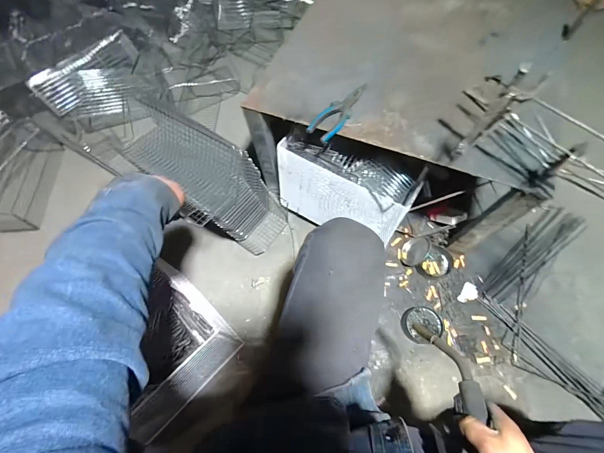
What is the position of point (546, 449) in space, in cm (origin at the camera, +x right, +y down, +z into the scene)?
(30.8, 28.2, 36.2)

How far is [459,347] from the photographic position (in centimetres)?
77.4

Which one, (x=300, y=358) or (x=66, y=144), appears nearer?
(x=300, y=358)

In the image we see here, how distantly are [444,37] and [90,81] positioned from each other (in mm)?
1131

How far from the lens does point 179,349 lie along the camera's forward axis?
617 mm

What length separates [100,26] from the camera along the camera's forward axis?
1158 mm

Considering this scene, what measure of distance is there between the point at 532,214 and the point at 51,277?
1.147 m

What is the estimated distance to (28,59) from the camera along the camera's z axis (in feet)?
3.419

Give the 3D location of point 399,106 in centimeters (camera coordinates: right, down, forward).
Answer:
(21.5, -26.6, 63.4)

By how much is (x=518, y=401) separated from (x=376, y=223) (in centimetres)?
56.9

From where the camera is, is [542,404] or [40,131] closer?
[542,404]

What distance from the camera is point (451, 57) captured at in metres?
0.686

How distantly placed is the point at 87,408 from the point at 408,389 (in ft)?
2.506

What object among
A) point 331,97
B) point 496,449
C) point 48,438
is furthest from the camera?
point 331,97

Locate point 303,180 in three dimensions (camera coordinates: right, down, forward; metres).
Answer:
(0.003, -0.123, 0.775)

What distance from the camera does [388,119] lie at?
0.613 m

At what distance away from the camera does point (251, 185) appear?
2.589 feet

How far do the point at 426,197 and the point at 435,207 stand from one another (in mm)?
46

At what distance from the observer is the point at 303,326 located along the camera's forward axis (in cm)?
38.2

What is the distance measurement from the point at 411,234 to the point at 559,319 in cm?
47.5

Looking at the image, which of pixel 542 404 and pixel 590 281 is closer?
pixel 542 404

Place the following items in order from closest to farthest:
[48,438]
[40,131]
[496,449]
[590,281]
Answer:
[48,438], [496,449], [590,281], [40,131]

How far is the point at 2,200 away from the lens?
1.011 m
